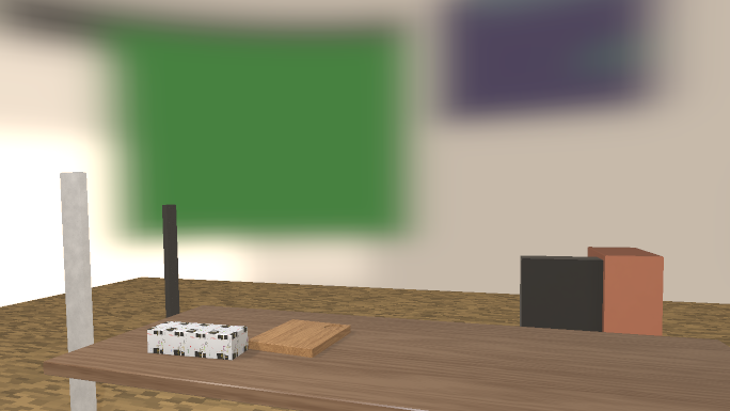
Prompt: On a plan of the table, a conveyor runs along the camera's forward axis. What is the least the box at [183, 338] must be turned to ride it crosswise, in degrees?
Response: Around 13 deg

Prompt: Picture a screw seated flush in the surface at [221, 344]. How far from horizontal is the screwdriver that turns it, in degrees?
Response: Around 0 deg

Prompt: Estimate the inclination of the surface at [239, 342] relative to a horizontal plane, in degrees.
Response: Around 90 deg

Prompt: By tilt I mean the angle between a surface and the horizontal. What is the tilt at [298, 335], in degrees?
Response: Around 0 deg

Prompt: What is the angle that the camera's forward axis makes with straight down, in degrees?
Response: Around 90 deg

